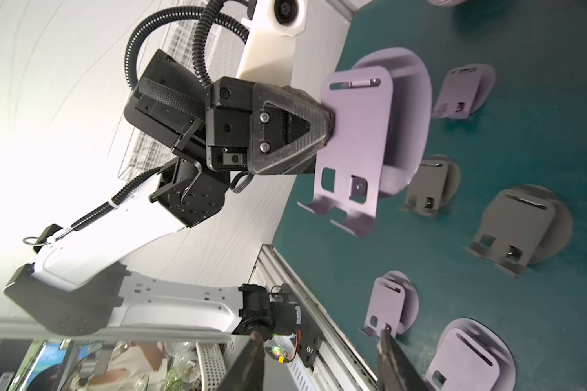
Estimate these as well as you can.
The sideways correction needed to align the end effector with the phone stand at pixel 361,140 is 2 centimetres right.
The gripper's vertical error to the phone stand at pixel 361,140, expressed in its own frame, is 5 centimetres up.
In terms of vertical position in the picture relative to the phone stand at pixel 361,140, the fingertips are further down.
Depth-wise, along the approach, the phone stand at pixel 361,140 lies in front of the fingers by 8 centimetres.
